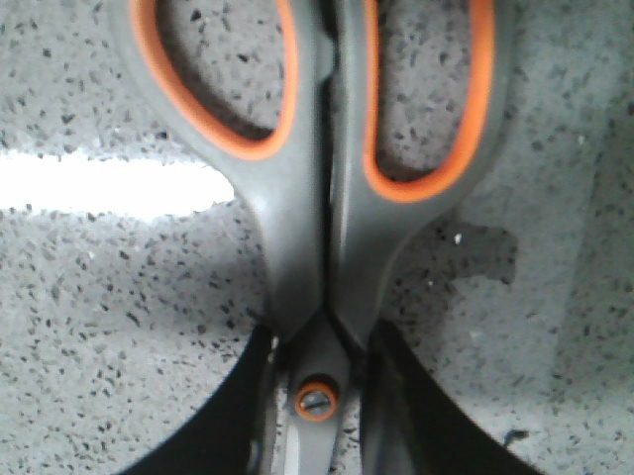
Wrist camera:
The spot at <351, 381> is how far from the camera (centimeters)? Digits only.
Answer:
12.2
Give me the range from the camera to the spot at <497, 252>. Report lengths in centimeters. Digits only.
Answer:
12.0
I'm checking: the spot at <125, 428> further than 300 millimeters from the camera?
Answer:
No.
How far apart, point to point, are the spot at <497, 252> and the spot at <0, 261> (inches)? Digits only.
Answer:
4.8
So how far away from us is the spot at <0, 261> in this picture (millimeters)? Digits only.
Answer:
120
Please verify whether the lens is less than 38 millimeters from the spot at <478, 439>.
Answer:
No.
